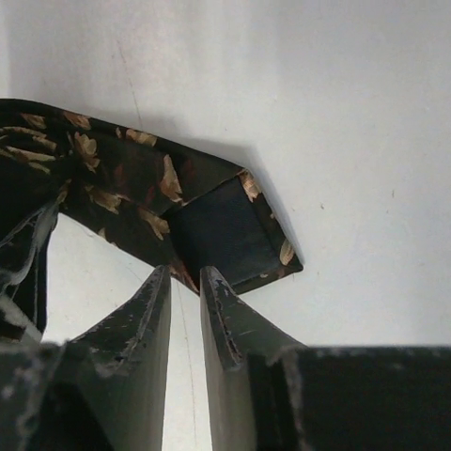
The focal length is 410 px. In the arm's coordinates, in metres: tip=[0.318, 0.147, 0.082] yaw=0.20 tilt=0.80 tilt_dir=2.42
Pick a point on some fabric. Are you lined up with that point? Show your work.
Fabric: at (136, 185)
Going straight down, the gripper lands at: (253, 231)
Error right in the image ≈ -0.067 m
Error up in the image ≈ 0.020 m
Image right, in the arm's axes = (cos(yaw), sin(yaw)) = (cos(0.20), sin(0.20)) = (0.980, 0.199)
Image up, in the arm's axes = (-sin(yaw), cos(yaw)) = (-0.199, 0.980)
Move = error right × image right + error up × image up = -0.067 × (0.980, 0.199) + 0.020 × (-0.199, 0.980) = (-0.070, 0.006) m
Target = tip + move = (0.318, 0.147) + (-0.070, 0.006) = (0.248, 0.153) m
Length of the move = √((-0.070)² + 0.006²) = 0.070 m
Lined up (within 0.02 m)? 0.070 ≥ 0.02, so no
